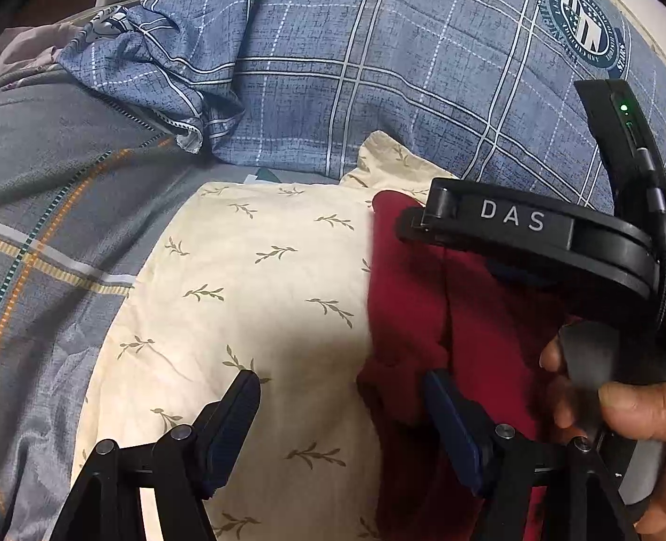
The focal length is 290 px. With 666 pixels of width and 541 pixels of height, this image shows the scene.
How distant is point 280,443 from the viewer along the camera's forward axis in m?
0.11

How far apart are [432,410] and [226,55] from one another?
30.4 cm

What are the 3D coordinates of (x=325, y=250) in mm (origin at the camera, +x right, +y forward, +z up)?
(-5, 190, 13)

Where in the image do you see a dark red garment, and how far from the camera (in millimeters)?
(409,315), 140 millimeters

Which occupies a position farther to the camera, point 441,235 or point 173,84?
point 173,84

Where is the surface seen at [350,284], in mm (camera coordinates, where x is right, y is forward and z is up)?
(11, 176, -8)

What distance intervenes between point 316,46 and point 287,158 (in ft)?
0.40

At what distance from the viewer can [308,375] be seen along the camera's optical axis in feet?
0.43

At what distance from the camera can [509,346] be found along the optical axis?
0.415ft

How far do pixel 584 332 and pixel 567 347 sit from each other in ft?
0.03

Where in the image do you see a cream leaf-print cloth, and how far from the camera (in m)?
(254, 296), 0.157 m

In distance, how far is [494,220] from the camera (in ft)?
0.30

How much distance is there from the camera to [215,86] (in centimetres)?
21.4

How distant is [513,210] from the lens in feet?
0.28

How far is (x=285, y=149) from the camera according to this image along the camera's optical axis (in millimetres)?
284

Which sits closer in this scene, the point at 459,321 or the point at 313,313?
the point at 459,321

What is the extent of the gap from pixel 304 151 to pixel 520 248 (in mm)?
251

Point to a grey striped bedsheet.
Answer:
(32,211)

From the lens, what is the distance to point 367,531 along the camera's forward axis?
3.47 inches

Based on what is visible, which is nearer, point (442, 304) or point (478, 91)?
point (442, 304)
